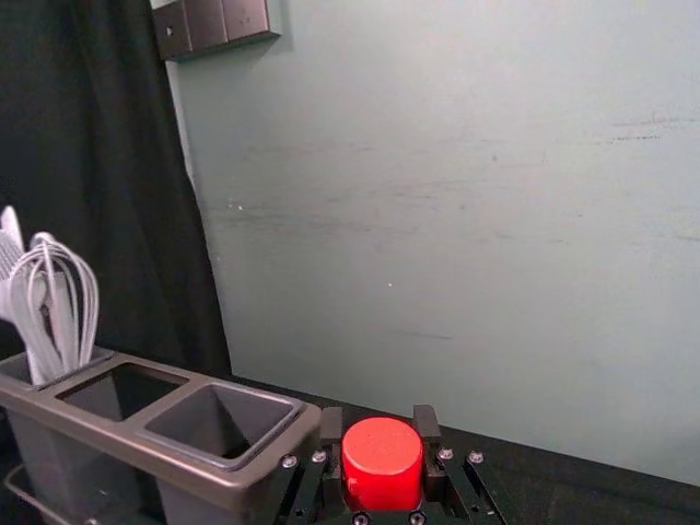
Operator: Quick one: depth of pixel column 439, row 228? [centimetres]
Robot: About 69.0 cm.
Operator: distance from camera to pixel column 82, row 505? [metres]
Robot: Roughly 0.274 m.
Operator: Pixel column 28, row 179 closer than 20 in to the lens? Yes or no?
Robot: no
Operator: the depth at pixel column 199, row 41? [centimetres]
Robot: 74.2 cm from the camera.
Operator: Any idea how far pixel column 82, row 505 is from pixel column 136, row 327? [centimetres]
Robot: About 66.0 cm.
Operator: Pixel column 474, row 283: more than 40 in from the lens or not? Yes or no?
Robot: no
